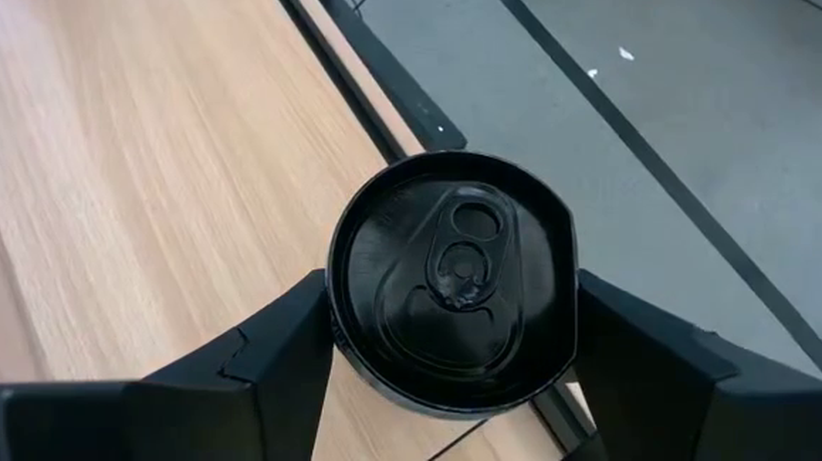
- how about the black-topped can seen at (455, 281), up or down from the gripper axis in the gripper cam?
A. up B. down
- A. up
